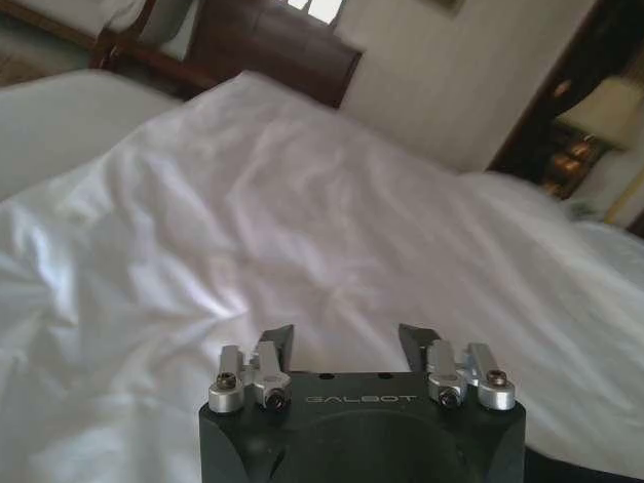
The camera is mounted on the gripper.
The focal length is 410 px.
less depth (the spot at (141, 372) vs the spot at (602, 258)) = the spot at (141, 372)
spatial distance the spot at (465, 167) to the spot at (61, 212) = 3.726 m
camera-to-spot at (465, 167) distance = 3.729 m
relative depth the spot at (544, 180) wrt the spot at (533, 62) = -0.780 m
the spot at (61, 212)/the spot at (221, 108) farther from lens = the spot at (221, 108)
